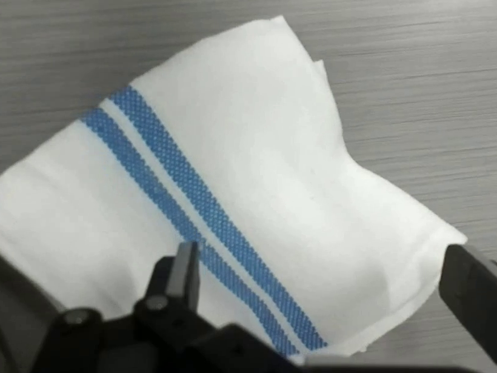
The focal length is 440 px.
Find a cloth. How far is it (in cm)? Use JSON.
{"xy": [206, 160], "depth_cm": 18.4}
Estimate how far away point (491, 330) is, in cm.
13.3
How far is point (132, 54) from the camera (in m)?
0.20
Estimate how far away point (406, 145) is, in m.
0.23
